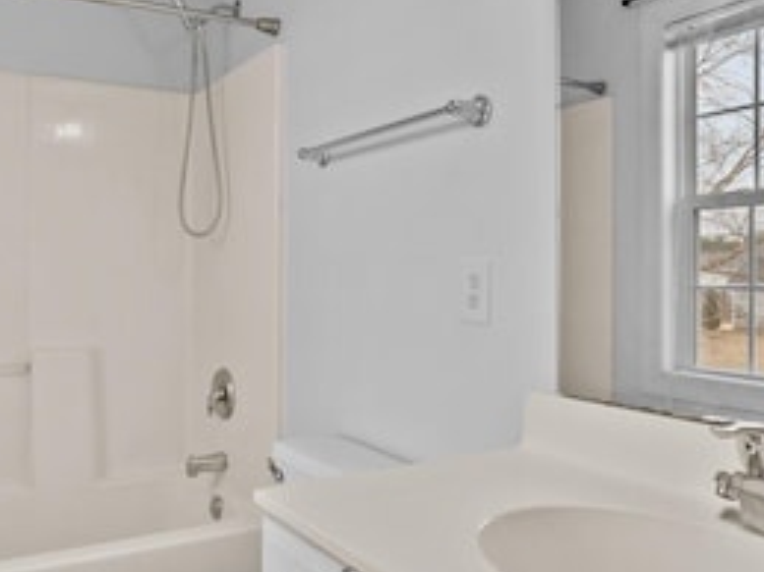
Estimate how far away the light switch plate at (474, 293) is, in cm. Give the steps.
Opposite edges: (477, 257), (475, 322)
Physical size ≈ 12.8 cm
Size in the image = √((477 − 475)² + (322 − 257)²) = 65 px
Focal length ≈ 760 px
Depth = focal length × physical size / size in the image = 760 × 12.8 / 65 = 149.7 cm
